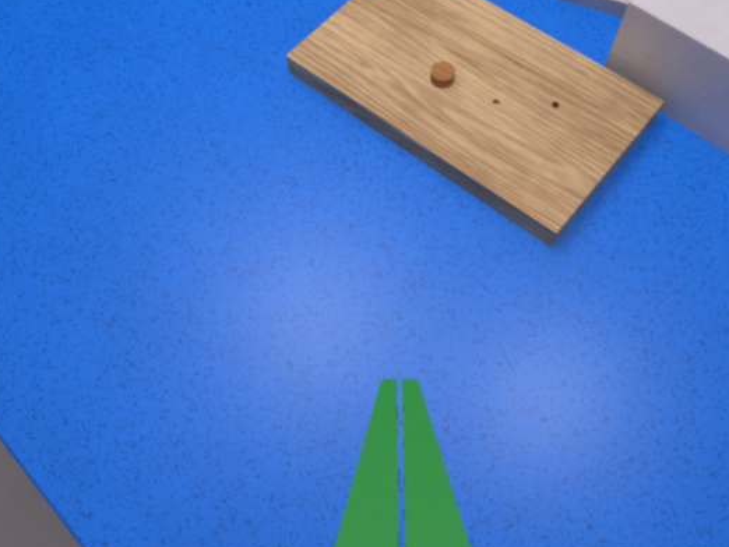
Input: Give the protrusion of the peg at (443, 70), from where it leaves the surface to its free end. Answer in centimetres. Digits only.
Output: 0.7
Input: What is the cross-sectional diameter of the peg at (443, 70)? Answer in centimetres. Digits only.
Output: 1.5
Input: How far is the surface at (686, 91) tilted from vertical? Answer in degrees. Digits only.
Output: 0
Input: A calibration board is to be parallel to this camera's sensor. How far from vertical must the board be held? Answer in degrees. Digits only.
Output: 64
